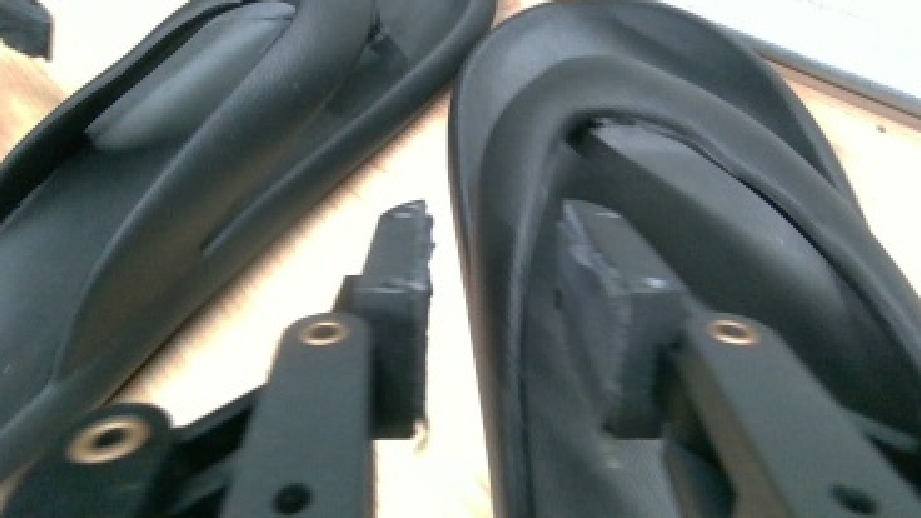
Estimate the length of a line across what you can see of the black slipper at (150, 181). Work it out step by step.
True span ~ 8.7 cm
Opposite edges: (73, 96), (235, 274)
Span in the image = sqrt((235 - 73)**2 + (274 - 96)**2) = 241 px
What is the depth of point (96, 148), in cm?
21.1
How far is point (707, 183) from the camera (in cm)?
16.0
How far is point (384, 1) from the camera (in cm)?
23.1
